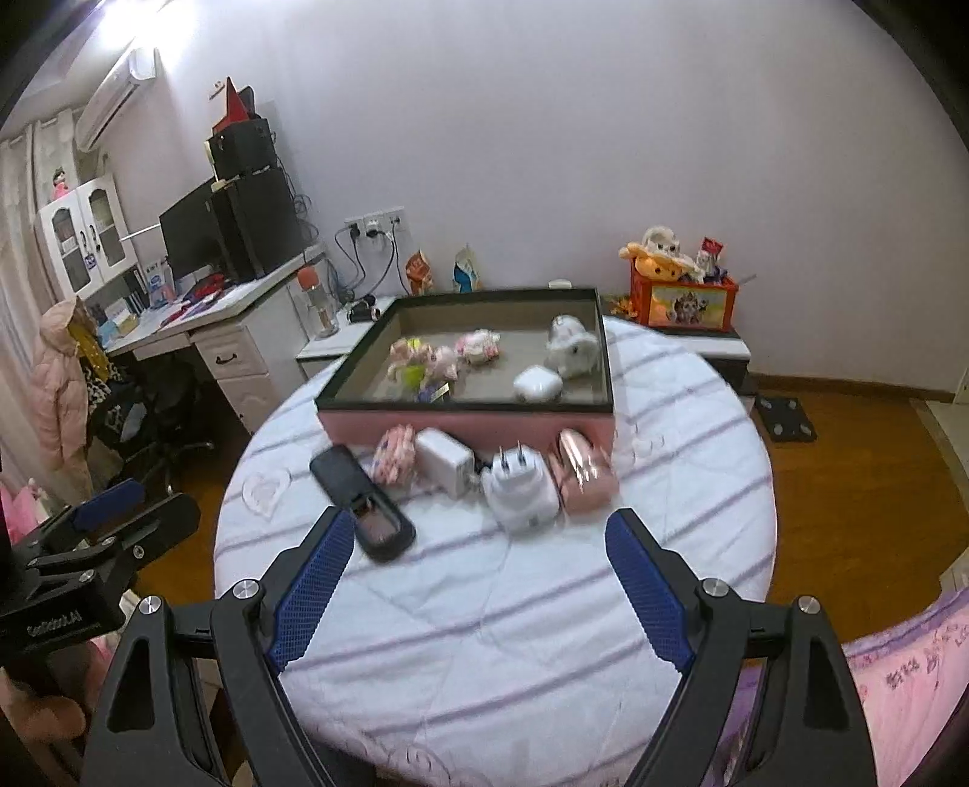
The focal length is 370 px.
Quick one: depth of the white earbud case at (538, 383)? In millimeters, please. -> Approximately 362 mm.
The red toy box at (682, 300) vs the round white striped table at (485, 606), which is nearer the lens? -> The round white striped table is nearer the lens.
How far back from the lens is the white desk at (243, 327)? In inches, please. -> I'd estimate 36.8 in.
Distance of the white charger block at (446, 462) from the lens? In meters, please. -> Its depth is about 0.290 m.
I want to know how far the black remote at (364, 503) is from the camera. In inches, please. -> The black remote at (364, 503) sits about 11.6 in away.
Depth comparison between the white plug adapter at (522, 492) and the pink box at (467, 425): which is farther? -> It's the pink box.
